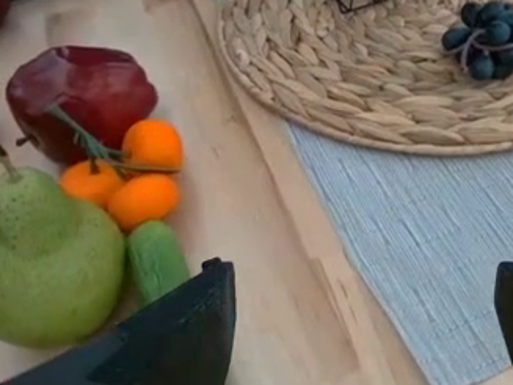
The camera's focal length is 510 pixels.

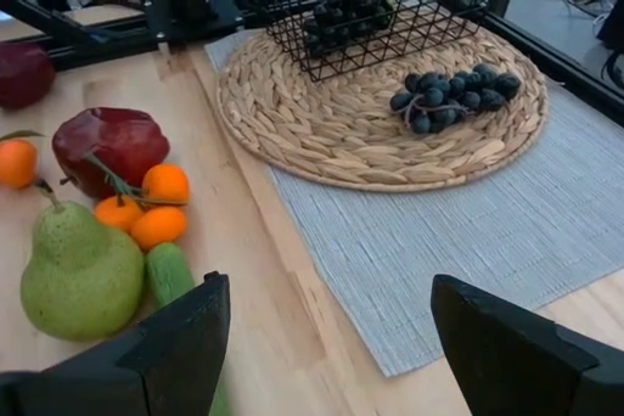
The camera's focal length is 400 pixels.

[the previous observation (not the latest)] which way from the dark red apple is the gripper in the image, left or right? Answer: right
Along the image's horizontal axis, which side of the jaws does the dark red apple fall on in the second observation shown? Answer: left
